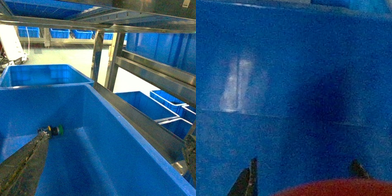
The distance between the camera and the spot at pixel [236, 79] comes out to 0.460 m.
The range from the camera to the spot at pixel [229, 77] is 0.459 m.
A straight line from the spot at pixel [366, 85] to the spot at pixel [209, 68] would be 0.213 m long.
